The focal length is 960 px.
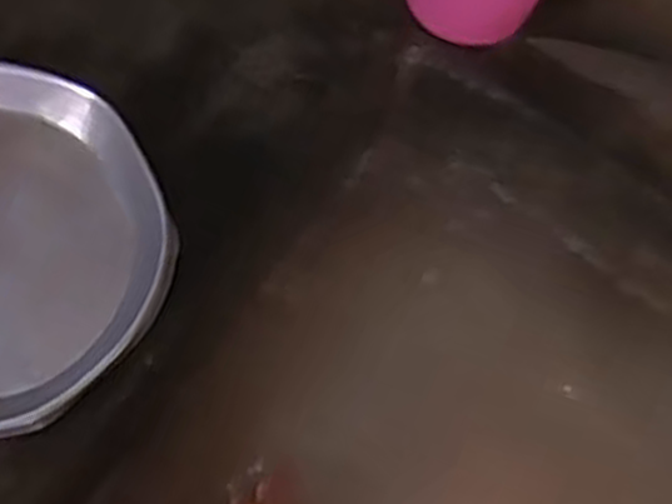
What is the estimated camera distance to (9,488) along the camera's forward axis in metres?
0.462

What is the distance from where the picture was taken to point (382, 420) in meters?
0.586

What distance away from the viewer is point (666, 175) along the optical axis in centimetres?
56.8

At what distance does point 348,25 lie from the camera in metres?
0.580

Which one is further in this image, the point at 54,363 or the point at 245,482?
the point at 245,482

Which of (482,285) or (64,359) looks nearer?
(64,359)

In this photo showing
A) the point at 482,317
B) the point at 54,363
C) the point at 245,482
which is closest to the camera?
the point at 54,363

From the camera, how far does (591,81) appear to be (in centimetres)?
57.4

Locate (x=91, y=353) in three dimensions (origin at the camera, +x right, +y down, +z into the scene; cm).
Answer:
(-12.6, 5.2, 48.6)

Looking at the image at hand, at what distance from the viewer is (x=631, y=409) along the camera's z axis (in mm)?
612

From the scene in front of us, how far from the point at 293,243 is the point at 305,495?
15.7cm

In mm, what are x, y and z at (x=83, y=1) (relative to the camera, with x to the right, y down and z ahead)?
(-151, -149, 575)

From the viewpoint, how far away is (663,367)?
2.013ft

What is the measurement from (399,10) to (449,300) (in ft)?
0.583

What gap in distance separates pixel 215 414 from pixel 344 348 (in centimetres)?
9.0

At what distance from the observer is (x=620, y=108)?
0.571m

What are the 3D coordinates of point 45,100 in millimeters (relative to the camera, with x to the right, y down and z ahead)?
(-154, -80, 505)

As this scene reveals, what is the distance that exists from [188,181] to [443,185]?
17.4 cm

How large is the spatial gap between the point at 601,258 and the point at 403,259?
0.125 meters

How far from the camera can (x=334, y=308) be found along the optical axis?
60.0 cm

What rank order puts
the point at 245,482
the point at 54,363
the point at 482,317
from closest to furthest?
the point at 54,363 → the point at 245,482 → the point at 482,317

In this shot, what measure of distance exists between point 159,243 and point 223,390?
0.124 m
